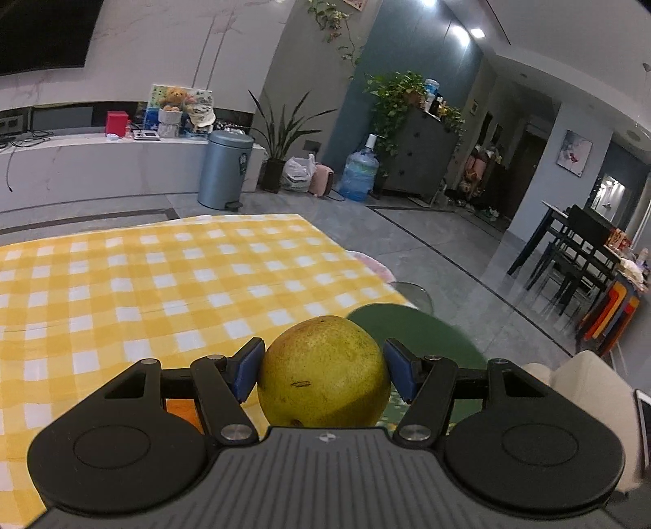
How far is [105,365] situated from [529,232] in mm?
4615

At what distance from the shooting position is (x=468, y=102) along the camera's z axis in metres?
3.37

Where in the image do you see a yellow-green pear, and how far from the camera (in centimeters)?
(323, 372), 11.2 centimeters

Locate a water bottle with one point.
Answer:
[360, 173]

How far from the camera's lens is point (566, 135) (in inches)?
114.32

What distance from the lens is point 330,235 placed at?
172.4 cm

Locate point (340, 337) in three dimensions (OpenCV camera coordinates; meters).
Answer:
(0.005, 0.027, 0.123)

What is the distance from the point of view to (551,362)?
1.34m

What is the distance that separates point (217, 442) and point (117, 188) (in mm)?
1646

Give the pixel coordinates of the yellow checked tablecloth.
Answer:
(162, 285)

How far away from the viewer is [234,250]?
47.9cm

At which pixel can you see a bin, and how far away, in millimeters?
[223,171], 1429 millimeters

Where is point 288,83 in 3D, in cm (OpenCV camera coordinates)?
(-27.2, -130.1, 180.7)

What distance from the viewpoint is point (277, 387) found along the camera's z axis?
11.4 centimetres

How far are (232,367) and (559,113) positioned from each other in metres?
4.86

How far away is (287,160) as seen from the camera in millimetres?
2070

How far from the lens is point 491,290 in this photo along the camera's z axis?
1.90 m

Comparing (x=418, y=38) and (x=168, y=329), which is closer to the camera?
(x=168, y=329)

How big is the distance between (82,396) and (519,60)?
453.3 centimetres

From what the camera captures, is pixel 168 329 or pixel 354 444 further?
pixel 168 329

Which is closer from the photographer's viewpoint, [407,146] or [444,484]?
[444,484]
